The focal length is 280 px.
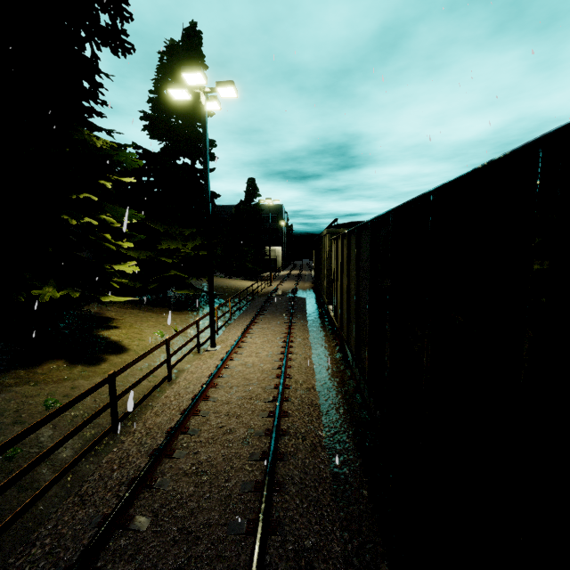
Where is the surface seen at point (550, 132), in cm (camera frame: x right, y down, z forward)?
(121, -69, 129)

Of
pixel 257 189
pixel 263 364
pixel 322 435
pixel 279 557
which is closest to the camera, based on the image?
pixel 279 557

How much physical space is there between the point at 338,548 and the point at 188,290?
15.1 metres

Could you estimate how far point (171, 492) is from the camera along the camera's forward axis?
4578 millimetres

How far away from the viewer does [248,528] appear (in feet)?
12.7

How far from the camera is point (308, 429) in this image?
245 inches

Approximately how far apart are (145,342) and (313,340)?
6836 millimetres

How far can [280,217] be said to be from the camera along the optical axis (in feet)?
218

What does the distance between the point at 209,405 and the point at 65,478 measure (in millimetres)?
2950

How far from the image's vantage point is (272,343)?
12102mm

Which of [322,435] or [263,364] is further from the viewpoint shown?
[263,364]

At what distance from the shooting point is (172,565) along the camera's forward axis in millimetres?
3504

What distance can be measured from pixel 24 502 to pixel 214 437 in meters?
2.98

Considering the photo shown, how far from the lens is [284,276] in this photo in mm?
46875

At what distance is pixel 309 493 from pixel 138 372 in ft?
21.5

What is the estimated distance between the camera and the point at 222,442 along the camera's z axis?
19.0ft

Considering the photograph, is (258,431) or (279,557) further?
(258,431)

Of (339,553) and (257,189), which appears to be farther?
(257,189)

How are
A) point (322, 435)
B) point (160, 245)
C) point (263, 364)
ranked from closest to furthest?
point (322, 435), point (263, 364), point (160, 245)

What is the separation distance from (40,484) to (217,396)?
12.1ft

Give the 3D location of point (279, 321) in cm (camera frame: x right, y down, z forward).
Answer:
(-33, 203, 1606)

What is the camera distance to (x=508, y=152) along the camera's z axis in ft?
5.12

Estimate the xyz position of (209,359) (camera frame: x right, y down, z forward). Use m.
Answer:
(-2.75, 2.72, 10.42)
